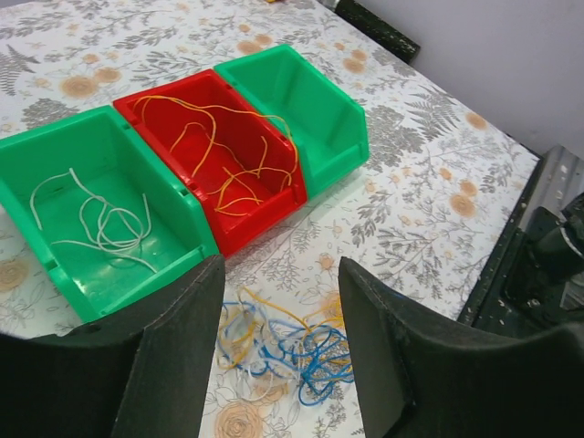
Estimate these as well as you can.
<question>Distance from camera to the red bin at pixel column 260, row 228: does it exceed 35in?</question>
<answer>No.</answer>
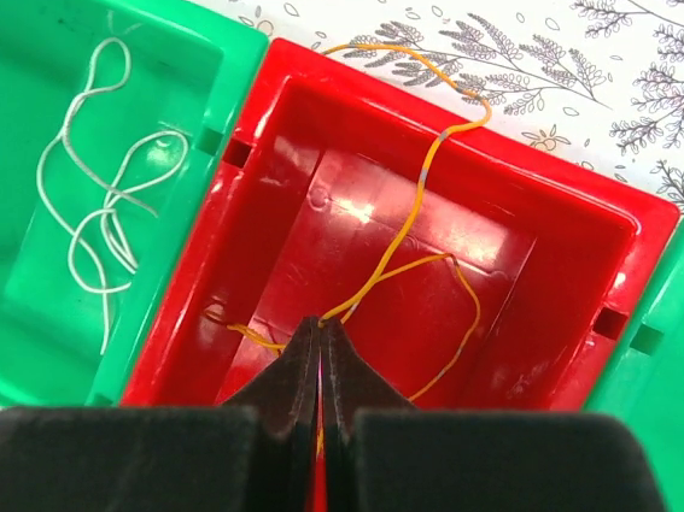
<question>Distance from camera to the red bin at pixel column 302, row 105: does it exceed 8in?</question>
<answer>No.</answer>
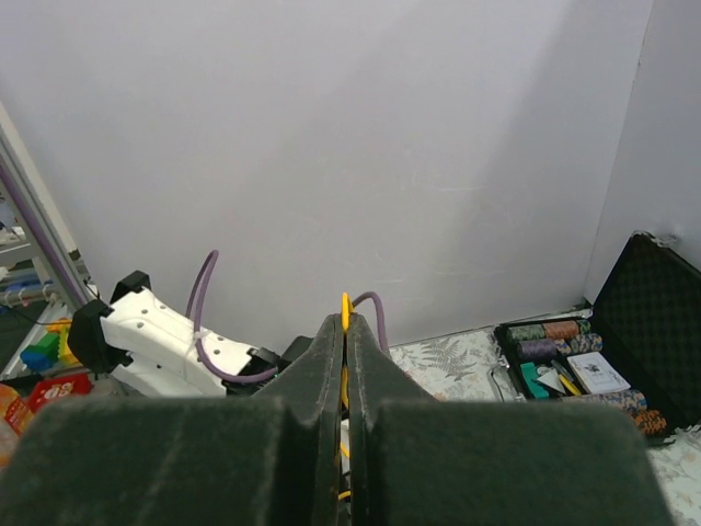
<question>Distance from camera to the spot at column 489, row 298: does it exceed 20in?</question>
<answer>Yes.</answer>
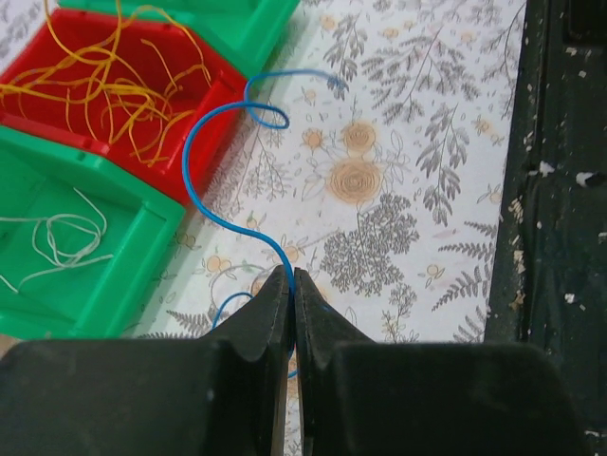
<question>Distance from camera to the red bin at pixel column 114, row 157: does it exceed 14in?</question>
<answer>No.</answer>
